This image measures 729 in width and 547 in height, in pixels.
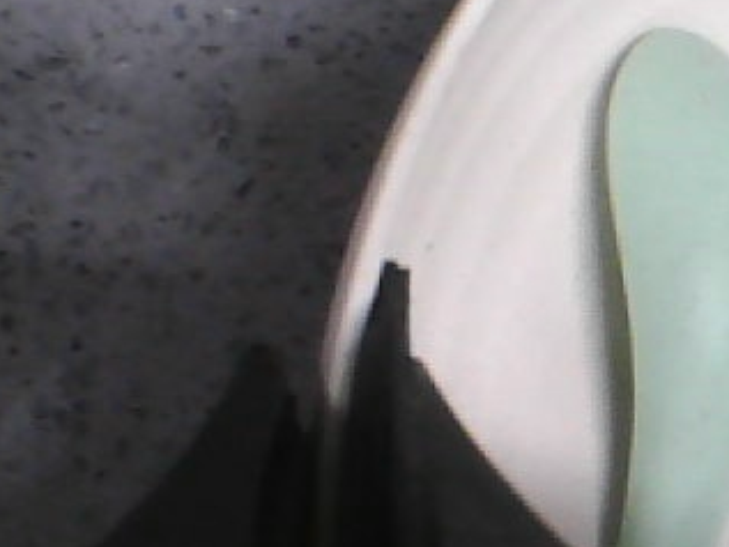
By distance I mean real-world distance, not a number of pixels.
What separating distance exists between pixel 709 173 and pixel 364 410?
3.89 inches

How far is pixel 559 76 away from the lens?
0.577ft

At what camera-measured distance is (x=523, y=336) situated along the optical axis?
174 mm

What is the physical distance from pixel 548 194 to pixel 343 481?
75 millimetres

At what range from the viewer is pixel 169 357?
0.174 meters

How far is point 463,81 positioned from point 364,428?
0.201ft

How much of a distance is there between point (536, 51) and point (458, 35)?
0.039 meters

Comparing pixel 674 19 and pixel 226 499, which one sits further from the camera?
pixel 674 19

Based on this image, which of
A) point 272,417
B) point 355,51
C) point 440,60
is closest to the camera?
point 272,417

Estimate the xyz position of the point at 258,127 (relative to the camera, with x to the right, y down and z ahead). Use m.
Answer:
(-0.017, -0.024, 0.183)

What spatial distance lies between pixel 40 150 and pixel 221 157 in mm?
28

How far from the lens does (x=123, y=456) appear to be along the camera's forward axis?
170 mm

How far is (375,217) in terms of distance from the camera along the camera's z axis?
0.425ft

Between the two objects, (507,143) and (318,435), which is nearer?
(318,435)

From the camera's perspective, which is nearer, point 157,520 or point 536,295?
point 157,520

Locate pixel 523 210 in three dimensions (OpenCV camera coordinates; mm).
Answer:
(24, -10, 174)

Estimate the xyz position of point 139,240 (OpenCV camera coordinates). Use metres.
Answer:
(-0.035, -0.005, 0.174)

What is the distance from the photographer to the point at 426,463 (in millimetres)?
97

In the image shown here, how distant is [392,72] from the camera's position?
0.634 ft

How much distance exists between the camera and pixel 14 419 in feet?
0.540

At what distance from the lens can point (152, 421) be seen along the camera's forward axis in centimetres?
17.2

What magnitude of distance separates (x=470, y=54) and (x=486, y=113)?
1.2 centimetres

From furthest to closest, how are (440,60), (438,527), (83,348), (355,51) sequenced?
1. (355,51)
2. (83,348)
3. (440,60)
4. (438,527)
